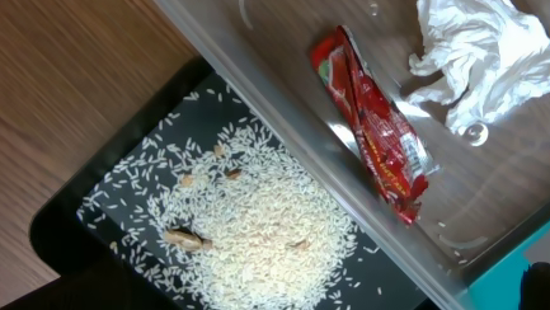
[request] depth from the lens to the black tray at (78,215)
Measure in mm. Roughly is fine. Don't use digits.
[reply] three hundred twenty-nine millimetres
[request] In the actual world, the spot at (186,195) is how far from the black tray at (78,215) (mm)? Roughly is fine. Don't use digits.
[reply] eighty-two millimetres
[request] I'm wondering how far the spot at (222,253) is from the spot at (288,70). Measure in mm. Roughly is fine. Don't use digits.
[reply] one hundred forty-nine millimetres
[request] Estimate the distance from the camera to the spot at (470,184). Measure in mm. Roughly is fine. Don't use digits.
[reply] three hundred seven millimetres
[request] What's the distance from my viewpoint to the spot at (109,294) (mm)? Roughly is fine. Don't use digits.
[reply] ninety-four millimetres
